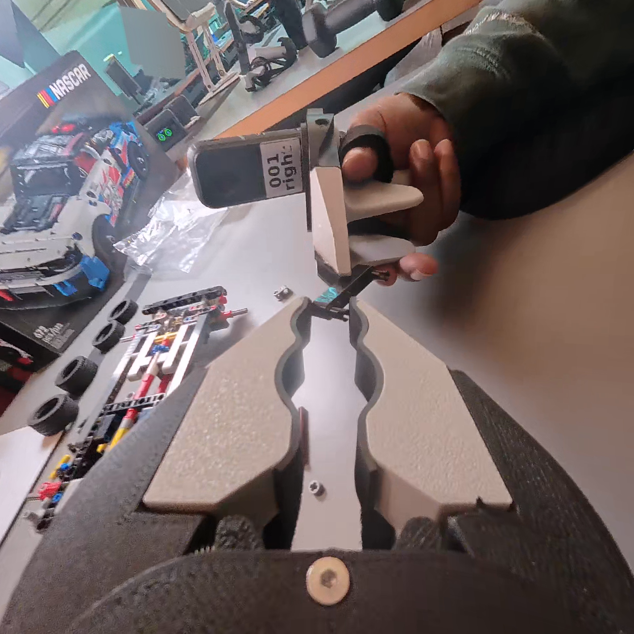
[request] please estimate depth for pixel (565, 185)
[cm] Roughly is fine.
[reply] 24 cm
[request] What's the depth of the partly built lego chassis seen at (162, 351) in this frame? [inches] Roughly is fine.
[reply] 12 in
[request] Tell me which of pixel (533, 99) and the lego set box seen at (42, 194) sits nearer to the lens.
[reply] pixel (533, 99)
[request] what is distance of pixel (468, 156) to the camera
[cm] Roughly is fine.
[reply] 25 cm
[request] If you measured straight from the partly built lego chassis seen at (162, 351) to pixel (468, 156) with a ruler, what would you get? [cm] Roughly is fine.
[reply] 28 cm
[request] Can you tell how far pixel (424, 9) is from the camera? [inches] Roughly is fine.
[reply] 20 in
